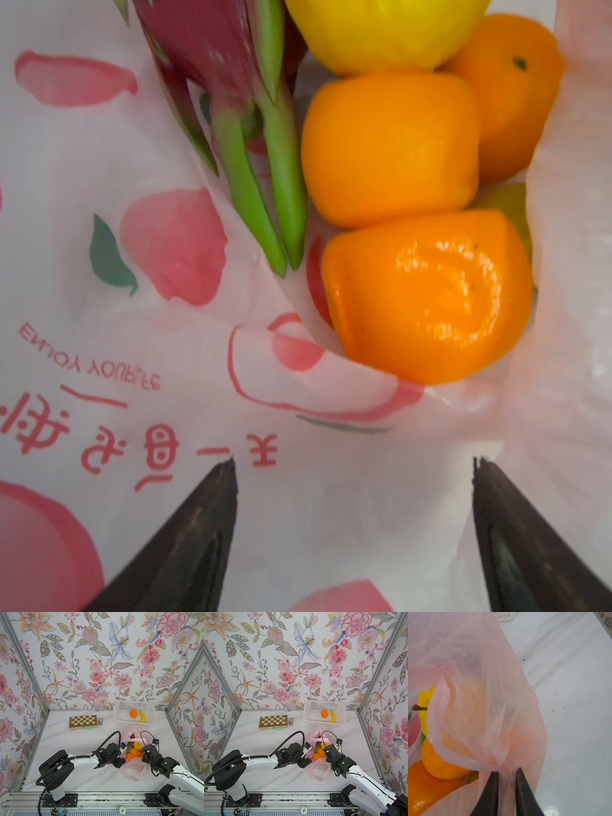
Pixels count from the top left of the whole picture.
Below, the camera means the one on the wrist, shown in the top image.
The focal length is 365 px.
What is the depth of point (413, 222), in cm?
11.6
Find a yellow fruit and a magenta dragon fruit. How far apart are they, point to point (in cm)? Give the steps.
Yellow fruit: pixel (380, 12), depth ≈ 10.2 cm
Magenta dragon fruit: pixel (201, 34), depth ≈ 13.1 cm
Gap across the image ≈ 6.4 cm
Depth gap = 13.1 - 10.2 = 2.9 cm
Total distance = √(gap across the image² + depth gap²) = √(6.4² + 2.9²) = 7.0 cm
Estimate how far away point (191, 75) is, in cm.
14.1
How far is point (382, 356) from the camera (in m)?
0.125
